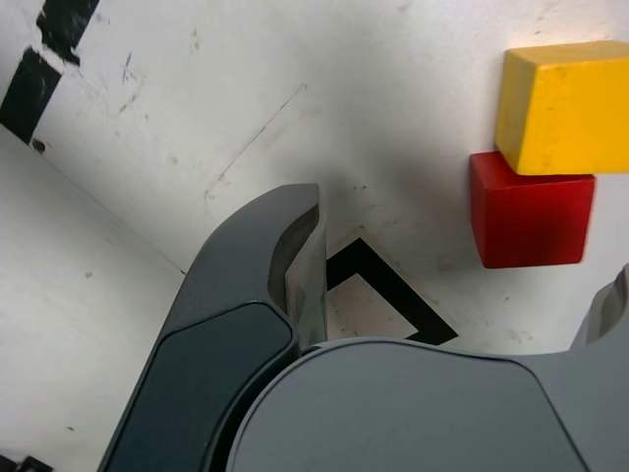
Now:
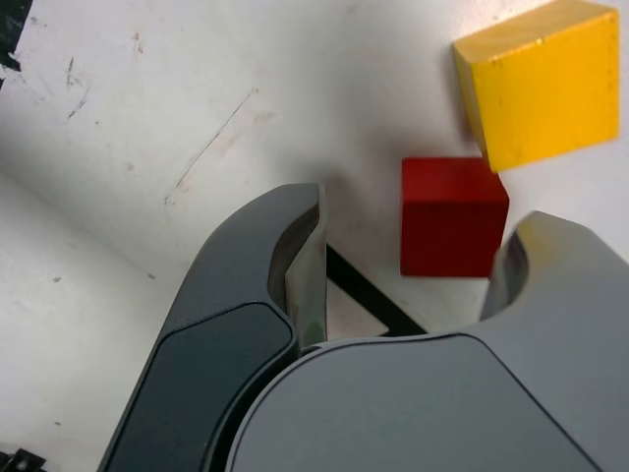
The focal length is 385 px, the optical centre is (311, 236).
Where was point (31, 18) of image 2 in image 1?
[97, 15]
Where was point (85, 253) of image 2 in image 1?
[120, 247]
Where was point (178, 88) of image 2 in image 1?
[229, 83]
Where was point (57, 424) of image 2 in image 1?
[69, 429]
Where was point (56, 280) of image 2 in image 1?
[87, 276]
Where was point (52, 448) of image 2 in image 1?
[60, 456]
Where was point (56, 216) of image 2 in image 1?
[95, 210]
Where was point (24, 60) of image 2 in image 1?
[84, 55]
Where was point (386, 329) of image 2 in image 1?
[415, 329]
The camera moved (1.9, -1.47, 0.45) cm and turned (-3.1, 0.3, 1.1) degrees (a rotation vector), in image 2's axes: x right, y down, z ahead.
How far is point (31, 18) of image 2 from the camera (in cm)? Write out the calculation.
Same point in image 1: (97, 15)
Lens distortion: small
With the camera's turn undone = (97, 15) rotated by (3.1, -0.3, -1.1) degrees = (83, -10)
Parallax in x = 83 - 31 = 52 px
Pixels from centre = 83 - 311 = -228 px
Depth = (focal length * move right - pixels from centre * move ahead) / parallax = (385 * 1.9 - (-228) * 0.45) / 52 = (731.5 - (-102.6)) / 52 = 834.1 / 52 = 16.0 cm
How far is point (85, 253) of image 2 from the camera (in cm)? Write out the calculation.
Same point in image 1: (120, 247)
Lens distortion: small
With the camera's turn undone = (120, 247) rotated by (3.1, -0.3, -1.1) degrees = (118, 230)
Parallax in x = 118 - 85 = 33 px
Pixels from centre = 118 - 311 = -193 px
Depth = (focal length * move right - pixels from centre * move ahead) / parallax = (385 * 1.9 - (-193) * 0.45) / 33 = (731.5 - (-86.85)) / 33 = 818.35 / 33 = 24.8 cm
